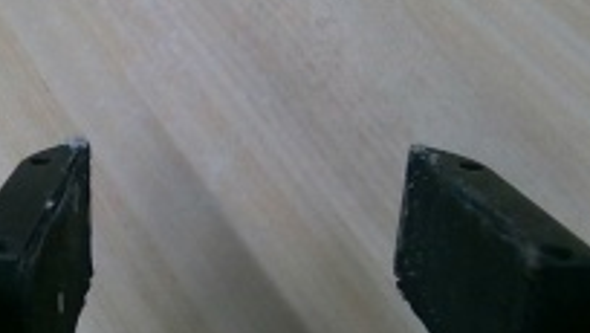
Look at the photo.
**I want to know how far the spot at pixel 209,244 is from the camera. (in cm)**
Estimated at 13.1 centimeters.

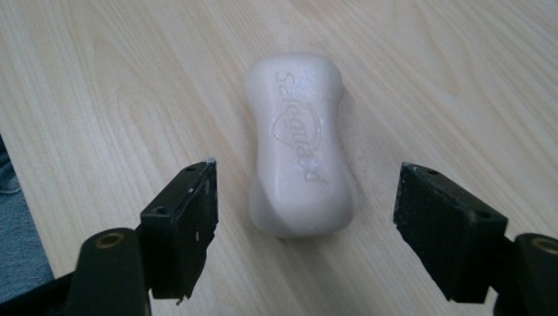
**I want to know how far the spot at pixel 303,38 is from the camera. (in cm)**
Estimated at 17.8 centimeters.

